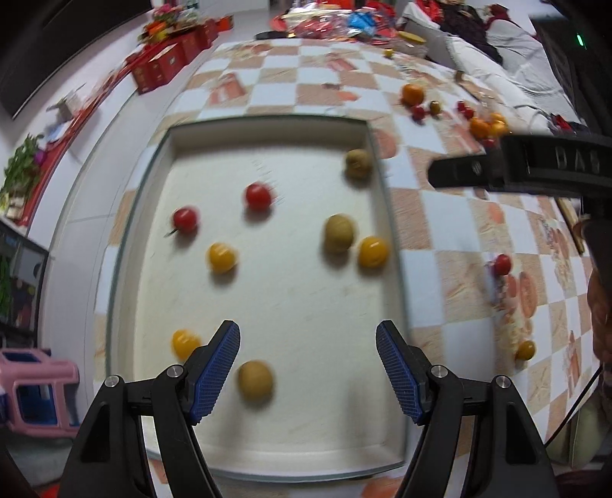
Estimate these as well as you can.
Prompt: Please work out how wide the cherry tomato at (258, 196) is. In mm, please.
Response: 21 millimeters.

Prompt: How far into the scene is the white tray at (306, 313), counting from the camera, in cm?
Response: 16.6 centimeters.

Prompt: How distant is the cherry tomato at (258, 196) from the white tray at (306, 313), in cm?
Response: 9.6 centimeters.

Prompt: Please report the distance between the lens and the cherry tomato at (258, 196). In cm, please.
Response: 17.6 centimeters.

